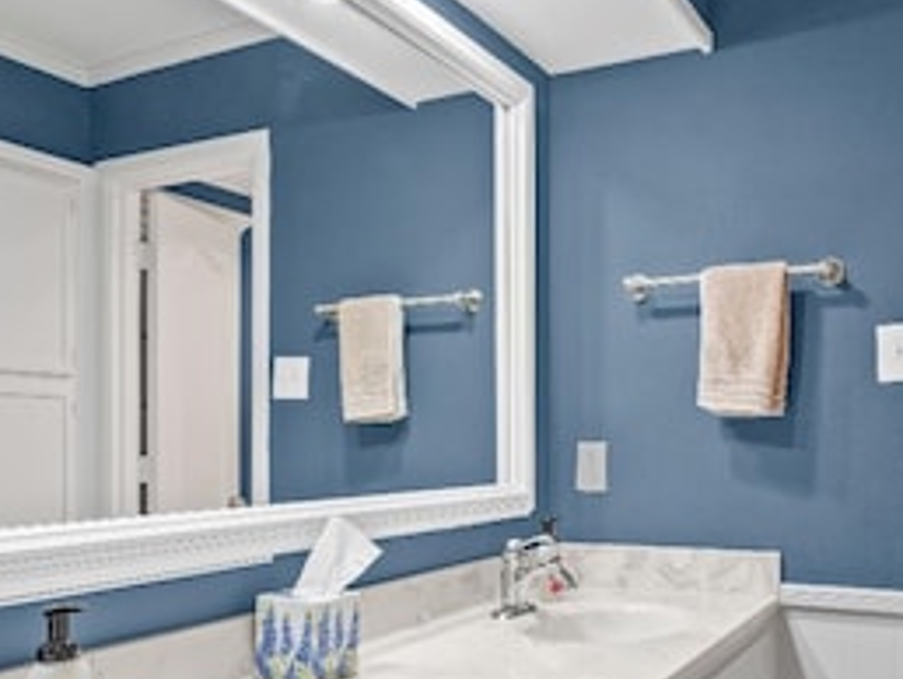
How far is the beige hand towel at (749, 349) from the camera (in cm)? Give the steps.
Edge pixels: (745, 263), (743, 418)
Physical span ≈ 34.1 cm
Span in the image = √((745 − 743)² + (418 − 263)²) = 155 px
Focal length ≈ 1020 px
Depth = focal length × physical span / span in the image = 1020 × 34.1 / 155 = 224.4 cm
